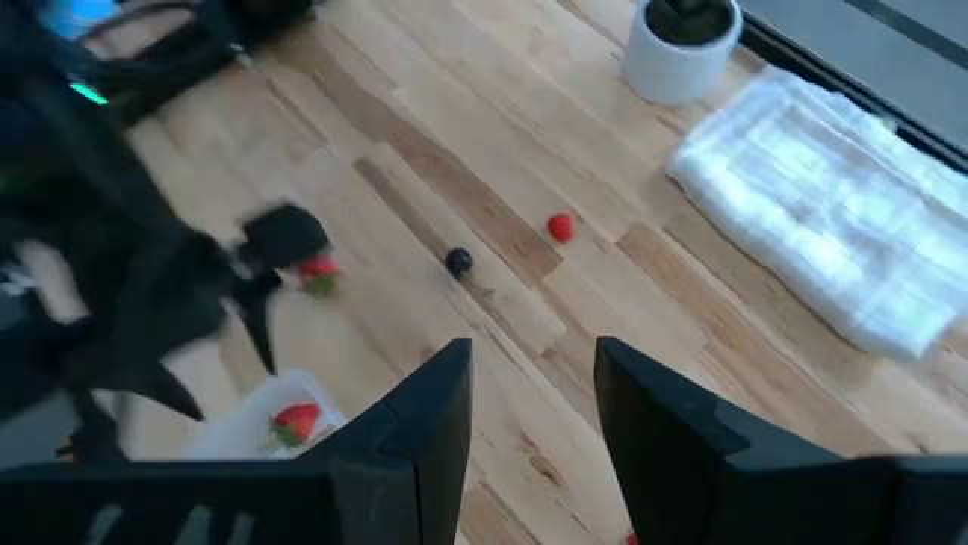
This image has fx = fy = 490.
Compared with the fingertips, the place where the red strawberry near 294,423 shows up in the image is lower.
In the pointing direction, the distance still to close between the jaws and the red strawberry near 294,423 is 236 mm.
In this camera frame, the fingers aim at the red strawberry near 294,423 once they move down.
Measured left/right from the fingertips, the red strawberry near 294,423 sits 175 mm left.
